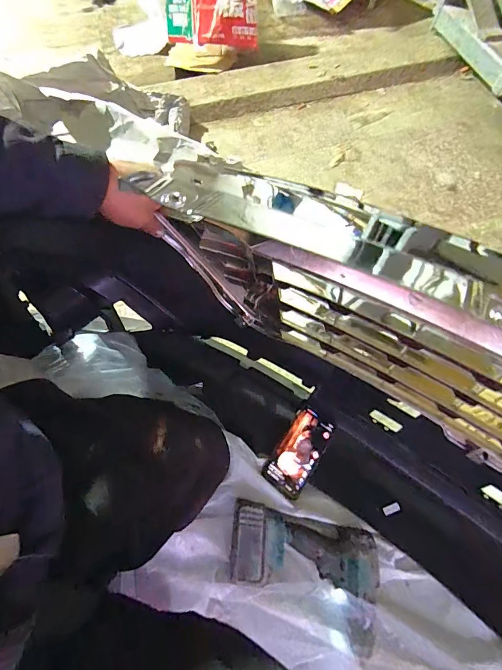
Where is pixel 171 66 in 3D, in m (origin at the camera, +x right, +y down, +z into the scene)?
(-0.305, -1.031, 1.252)

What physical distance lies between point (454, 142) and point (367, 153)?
282 millimetres

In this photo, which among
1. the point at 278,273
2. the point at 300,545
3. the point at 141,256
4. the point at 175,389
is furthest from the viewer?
the point at 175,389

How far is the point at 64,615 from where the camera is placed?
342 mm

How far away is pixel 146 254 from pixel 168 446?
0.31 meters

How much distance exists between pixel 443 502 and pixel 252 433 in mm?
343

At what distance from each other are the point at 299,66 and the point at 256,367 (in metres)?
1.14

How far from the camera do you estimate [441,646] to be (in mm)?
676

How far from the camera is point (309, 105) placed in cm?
121.0

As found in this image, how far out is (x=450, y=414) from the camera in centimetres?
55.3

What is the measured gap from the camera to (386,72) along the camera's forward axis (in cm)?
127.5

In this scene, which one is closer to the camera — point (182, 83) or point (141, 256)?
point (141, 256)

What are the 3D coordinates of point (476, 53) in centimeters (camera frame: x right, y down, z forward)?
(78.7, -99.4, 126.3)

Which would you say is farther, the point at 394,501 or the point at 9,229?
the point at 394,501

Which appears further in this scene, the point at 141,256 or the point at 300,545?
the point at 300,545

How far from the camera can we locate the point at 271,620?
0.66 metres

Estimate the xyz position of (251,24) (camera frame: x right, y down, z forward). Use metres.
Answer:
(0.002, -1.152, 1.222)

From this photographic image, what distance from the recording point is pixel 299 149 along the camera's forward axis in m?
1.13

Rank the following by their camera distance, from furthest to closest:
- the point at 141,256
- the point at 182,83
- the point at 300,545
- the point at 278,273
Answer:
the point at 182,83
the point at 300,545
the point at 141,256
the point at 278,273

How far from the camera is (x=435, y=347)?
0.46m

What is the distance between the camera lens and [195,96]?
1.15m

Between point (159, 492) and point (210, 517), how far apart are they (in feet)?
0.73

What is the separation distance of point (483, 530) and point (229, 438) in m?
0.44
